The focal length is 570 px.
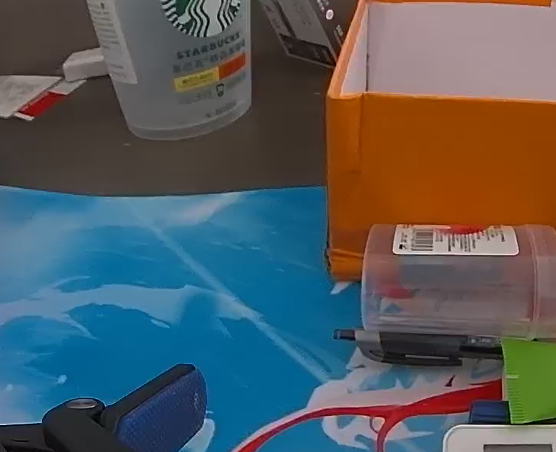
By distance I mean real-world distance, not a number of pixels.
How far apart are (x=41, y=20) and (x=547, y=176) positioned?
58.2 centimetres

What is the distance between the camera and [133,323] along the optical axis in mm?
286

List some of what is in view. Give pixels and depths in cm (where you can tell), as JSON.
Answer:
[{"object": "black pen", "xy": [416, 344], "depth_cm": 22.8}, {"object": "clear plastic jar", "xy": [462, 279]}]

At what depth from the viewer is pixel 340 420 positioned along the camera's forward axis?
8.89 inches

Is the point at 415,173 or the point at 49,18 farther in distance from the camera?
the point at 49,18

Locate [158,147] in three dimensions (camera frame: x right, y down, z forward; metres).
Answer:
(-0.094, -0.060, 0.437)

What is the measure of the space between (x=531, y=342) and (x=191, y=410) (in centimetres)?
14.3

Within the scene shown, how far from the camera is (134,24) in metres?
0.378

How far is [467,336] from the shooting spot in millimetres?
218

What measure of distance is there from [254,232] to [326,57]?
24.1 cm

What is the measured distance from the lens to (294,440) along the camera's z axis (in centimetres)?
22.2

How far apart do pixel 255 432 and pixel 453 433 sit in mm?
81

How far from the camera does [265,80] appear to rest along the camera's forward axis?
515 mm

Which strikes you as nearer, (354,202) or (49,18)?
(354,202)

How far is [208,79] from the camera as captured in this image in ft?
1.369

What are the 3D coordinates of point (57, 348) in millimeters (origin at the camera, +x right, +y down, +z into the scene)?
(-116, 62, 278)

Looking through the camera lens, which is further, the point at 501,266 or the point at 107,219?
the point at 107,219

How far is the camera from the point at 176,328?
11.04 inches
